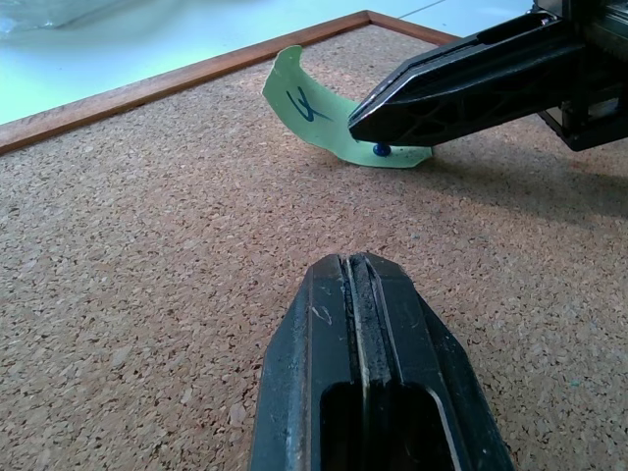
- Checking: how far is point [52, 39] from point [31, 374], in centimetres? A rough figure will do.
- The distance separating point [52, 39] and point [31, 374] is roughly 26 cm.
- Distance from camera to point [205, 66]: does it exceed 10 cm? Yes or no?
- Yes
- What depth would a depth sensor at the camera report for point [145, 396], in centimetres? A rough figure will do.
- In this image, the depth of point [145, 396] is roughly 9 cm.
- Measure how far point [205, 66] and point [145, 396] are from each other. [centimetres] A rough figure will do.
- The straight-line distance between point [205, 66] and point [145, 396] is 18 cm.
